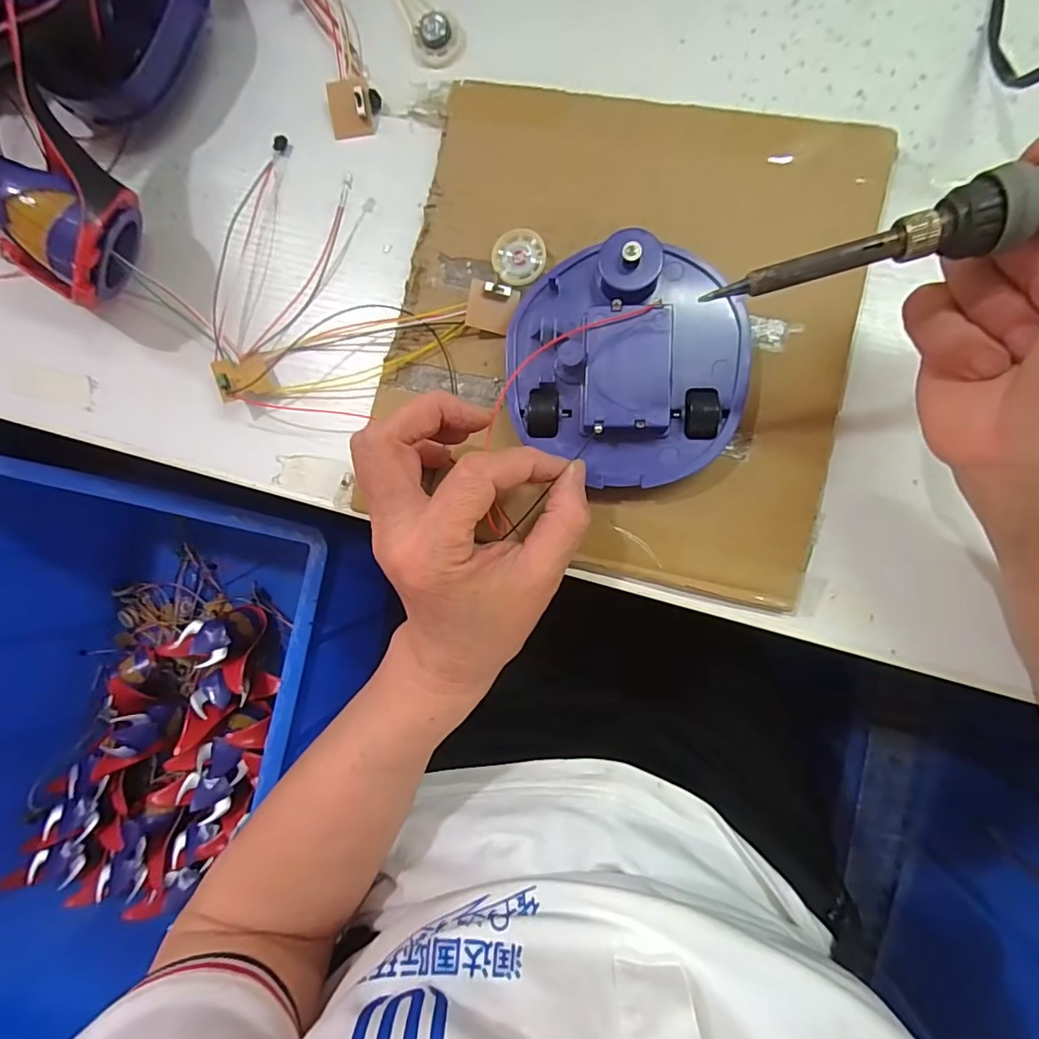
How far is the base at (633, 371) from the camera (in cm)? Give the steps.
Edge pixels: (628, 228), (628, 489)
Real size ≈ 11.9 cm
Size in pixels = 489 - 228 = 261 px
Focal length ≈ 510 px
Depth = focal length * real size / size in pixels = 510 * 11.9 / 261 = 23.3 cm
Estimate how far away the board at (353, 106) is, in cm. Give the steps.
Edge pixels: (353, 79), (353, 138)
Real size ≈ 3.1 cm
Size in pixels = 138 - 79 = 59 px
Depth = focal length * real size / size in pixels = 510 * 3.1 / 59 = 26.8 cm
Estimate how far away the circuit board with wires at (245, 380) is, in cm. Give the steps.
Edge pixels: (213, 376), (275, 376)
Real size ≈ 3.3 cm
Size in pixels = 275 - 213 = 62 px
Depth = focal length * real size / size in pixels = 510 * 3.3 / 62 = 27.1 cm
